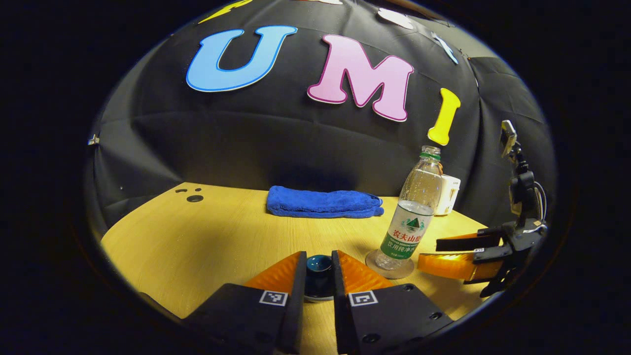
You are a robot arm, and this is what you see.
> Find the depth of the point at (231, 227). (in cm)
29.2
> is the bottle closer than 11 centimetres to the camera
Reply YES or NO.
NO.
